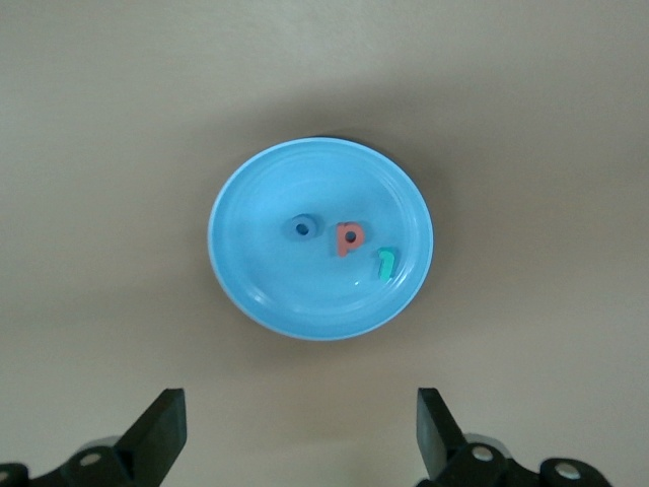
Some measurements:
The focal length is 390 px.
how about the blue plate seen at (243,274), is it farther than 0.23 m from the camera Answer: yes
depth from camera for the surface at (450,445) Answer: Looking through the camera, the surface at (450,445) is about 0.114 m away.
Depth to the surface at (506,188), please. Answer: The distance from the camera to the surface at (506,188) is 0.349 m.
